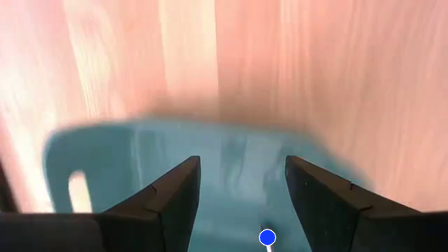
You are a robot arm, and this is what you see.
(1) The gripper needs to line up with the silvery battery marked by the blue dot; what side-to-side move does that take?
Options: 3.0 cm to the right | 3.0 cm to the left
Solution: 3.0 cm to the right
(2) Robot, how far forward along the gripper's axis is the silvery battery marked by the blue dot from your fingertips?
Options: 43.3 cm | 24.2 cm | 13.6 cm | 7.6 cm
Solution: 7.6 cm
